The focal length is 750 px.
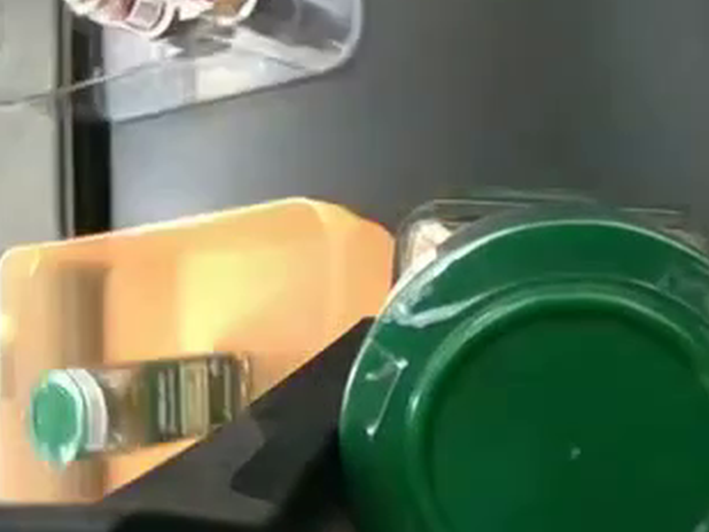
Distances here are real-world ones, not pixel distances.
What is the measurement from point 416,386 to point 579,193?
0.284 metres

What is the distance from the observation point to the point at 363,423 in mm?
73

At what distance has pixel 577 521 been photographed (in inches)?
2.71

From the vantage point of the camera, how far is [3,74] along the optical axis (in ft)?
1.623

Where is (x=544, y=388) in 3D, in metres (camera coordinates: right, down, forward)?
(0.018, 0.011, 0.068)

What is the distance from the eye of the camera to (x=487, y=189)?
0.363 metres

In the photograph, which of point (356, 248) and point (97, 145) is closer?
point (356, 248)

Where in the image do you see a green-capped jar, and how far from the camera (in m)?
(574, 443), 0.068 m

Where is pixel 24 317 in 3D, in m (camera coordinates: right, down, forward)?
(-0.198, 0.030, 0.493)

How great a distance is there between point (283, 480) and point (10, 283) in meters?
0.467

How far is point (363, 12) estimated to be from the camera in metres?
0.411

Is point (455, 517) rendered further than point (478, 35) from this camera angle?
No

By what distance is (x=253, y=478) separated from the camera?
0.213 feet

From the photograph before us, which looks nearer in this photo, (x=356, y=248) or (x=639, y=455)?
(x=639, y=455)

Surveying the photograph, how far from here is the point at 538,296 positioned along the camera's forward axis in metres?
0.067

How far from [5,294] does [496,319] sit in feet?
1.549

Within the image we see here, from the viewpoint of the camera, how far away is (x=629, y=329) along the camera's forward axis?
0.066 m

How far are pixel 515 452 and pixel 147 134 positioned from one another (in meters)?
0.480
